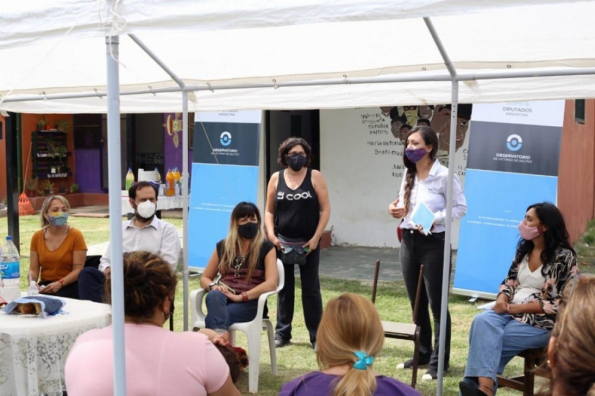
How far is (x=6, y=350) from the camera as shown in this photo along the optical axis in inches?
132

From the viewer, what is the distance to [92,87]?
4.78m

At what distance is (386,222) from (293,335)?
12.8ft

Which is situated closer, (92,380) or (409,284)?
(92,380)

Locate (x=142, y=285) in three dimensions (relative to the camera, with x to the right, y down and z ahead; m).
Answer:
(-0.53, 0.30, 2.24)

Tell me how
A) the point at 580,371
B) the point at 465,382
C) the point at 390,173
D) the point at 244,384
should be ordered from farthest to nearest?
the point at 390,173, the point at 244,384, the point at 465,382, the point at 580,371

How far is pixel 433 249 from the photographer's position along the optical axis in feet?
14.0

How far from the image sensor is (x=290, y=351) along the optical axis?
4992 mm

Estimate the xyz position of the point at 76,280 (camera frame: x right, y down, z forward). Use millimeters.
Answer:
(-1527, 572, 4543)

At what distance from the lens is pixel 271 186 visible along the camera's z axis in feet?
16.6

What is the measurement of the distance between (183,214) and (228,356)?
1.58 m

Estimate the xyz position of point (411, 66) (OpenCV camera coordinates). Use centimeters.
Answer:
(64, -74, 370)

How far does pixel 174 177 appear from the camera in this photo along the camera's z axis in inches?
346

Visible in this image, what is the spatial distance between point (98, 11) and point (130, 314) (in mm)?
993

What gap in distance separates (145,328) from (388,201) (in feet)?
23.2

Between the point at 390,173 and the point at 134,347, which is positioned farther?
the point at 390,173

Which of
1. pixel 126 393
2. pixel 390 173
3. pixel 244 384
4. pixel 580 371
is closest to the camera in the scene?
pixel 580 371

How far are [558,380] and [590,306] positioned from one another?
166 millimetres

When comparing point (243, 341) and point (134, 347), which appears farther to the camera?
point (243, 341)

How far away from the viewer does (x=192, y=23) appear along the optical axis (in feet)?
6.86

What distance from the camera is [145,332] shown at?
217 centimetres

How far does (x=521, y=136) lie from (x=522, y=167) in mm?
296

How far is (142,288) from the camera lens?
2.24 m
